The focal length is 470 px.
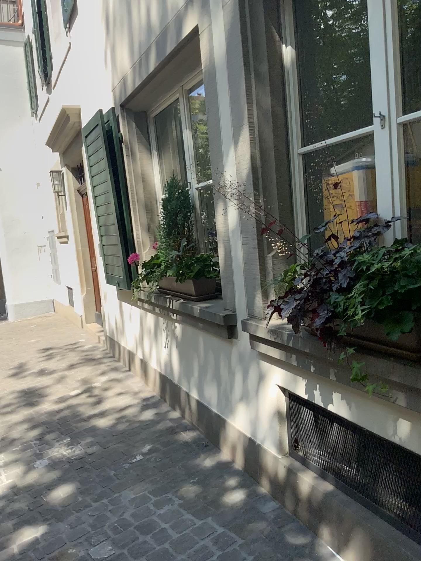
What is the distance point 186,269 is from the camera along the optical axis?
3049mm

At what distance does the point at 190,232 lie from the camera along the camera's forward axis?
10.6 ft

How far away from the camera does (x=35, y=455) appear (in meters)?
3.09

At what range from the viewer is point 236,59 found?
2.12 meters

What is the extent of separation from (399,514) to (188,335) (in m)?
1.79

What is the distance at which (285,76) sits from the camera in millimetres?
2102

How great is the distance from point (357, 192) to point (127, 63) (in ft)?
6.84

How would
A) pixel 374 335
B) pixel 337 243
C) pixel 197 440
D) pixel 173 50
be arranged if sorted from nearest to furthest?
pixel 374 335 → pixel 337 243 → pixel 173 50 → pixel 197 440

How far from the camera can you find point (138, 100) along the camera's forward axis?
359cm

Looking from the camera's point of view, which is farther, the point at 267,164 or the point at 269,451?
the point at 269,451

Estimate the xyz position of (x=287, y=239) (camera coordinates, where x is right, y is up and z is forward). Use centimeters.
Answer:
(32, 17, 196)

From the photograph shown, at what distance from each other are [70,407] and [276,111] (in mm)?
2882

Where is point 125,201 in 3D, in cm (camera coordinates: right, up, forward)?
(-74, 66, 401)

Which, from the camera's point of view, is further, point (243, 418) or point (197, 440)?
point (197, 440)

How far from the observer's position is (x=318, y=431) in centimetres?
200

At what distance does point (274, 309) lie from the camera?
167 centimetres

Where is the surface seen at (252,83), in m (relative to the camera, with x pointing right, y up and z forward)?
(0.18, 0.88, 2.10)

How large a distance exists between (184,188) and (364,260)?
2.04 m

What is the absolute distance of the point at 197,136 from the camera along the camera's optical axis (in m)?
3.09

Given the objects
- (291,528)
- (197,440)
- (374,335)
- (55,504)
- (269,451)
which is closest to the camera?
(374,335)

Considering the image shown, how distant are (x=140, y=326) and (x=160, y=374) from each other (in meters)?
0.56

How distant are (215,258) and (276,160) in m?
0.99
